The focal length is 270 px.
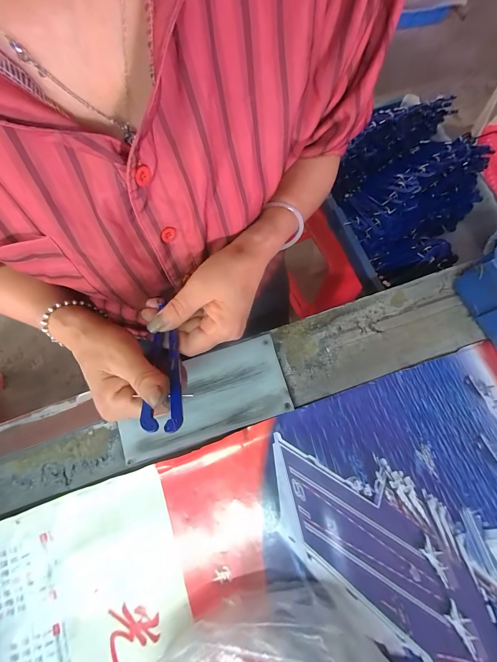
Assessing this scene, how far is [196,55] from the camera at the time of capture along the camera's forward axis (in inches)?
5.64

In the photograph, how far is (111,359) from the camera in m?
0.204

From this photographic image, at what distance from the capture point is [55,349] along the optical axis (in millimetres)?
1029

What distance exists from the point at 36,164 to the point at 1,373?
1.188 metres

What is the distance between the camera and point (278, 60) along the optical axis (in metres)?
0.169

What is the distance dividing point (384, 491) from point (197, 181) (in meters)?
0.349

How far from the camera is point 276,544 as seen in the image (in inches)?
10.94

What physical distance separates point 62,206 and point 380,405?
1.145 feet

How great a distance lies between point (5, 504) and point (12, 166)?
1.136ft

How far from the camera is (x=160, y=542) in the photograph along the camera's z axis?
11.09 inches

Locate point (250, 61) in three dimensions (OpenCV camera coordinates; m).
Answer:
(0.001, -0.165, 0.163)

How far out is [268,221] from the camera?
0.846 feet

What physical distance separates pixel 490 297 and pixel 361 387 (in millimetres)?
169

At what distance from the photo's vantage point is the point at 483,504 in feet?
0.929

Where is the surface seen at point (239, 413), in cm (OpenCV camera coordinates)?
(-1.1, 9.4, 30.6)

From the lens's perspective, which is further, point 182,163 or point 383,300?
point 383,300

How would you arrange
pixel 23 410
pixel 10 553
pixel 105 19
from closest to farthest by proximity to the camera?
pixel 105 19
pixel 10 553
pixel 23 410

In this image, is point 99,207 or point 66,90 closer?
point 66,90

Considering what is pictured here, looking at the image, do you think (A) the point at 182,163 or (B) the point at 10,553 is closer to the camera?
(A) the point at 182,163

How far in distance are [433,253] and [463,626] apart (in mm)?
474

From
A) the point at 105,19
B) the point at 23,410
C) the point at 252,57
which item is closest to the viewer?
the point at 105,19

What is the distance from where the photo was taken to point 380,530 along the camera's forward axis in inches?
10.97

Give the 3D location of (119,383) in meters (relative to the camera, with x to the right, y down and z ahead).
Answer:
(-0.101, 0.041, 0.209)
